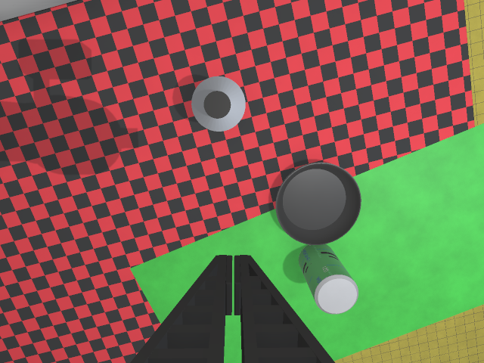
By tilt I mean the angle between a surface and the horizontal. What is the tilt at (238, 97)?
approximately 58°
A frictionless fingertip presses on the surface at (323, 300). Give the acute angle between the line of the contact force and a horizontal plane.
approximately 89°
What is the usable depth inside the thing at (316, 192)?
approximately 0.028 meters
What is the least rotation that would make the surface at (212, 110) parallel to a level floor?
approximately 0°
